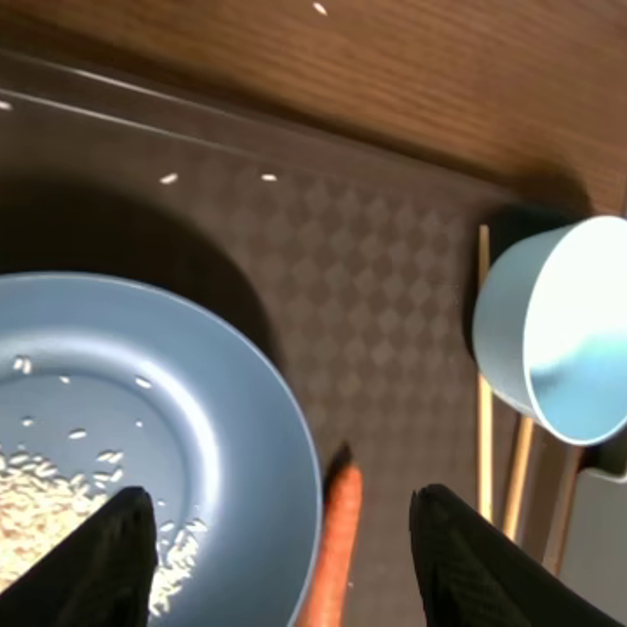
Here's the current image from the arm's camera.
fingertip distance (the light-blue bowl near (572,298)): 11.9 inches
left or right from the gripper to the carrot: right
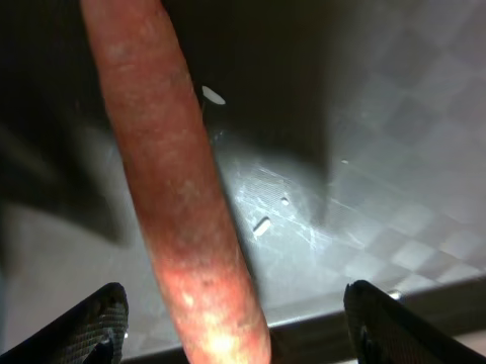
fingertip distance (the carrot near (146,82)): 2.5 inches
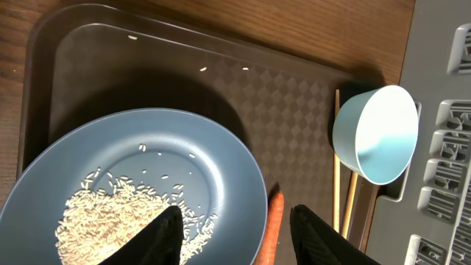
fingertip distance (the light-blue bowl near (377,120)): 12.1 inches
